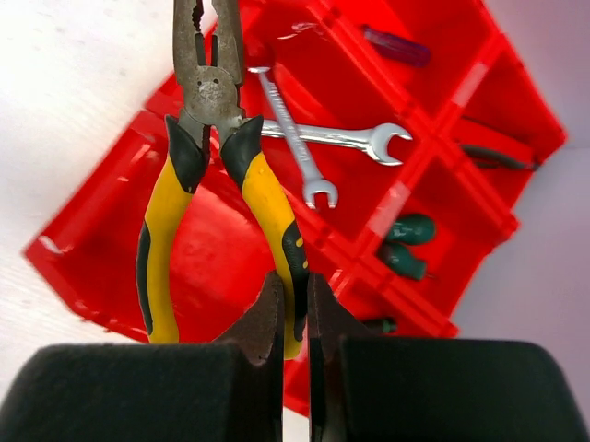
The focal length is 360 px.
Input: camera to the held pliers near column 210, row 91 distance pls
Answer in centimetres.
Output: 11.9
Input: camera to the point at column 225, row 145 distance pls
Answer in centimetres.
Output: 12.3
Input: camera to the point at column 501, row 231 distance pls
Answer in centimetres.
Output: 34.8
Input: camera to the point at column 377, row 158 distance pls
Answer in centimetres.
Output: 28.2
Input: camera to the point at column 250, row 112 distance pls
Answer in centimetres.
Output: 29.6
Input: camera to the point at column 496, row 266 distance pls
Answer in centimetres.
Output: 46.0
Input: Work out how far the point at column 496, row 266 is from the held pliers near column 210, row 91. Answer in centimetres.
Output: 45.3
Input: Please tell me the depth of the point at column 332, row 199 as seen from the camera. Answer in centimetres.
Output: 26.7
